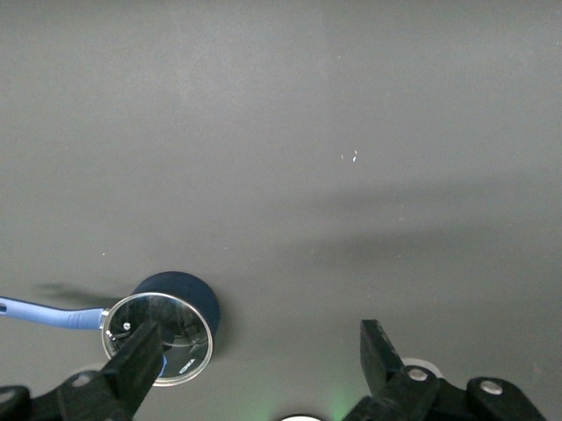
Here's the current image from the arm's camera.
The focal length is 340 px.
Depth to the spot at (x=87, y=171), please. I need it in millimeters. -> 533 mm
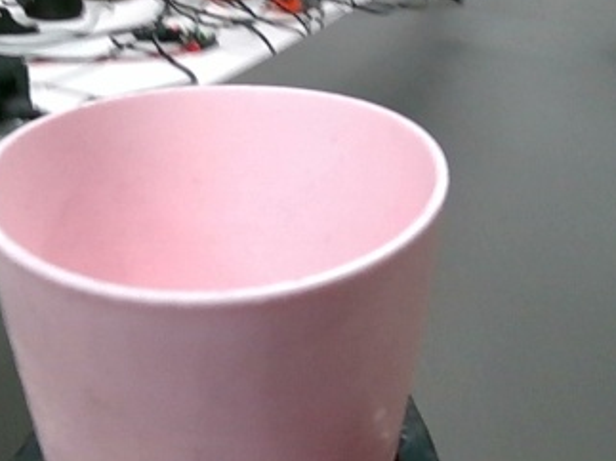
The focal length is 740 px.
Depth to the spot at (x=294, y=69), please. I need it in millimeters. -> 808 mm
